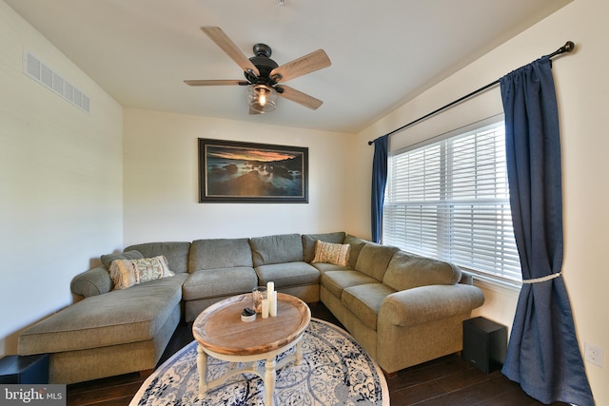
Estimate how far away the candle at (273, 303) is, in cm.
164.8
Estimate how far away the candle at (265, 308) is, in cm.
162.4
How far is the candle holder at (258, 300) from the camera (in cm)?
171.0
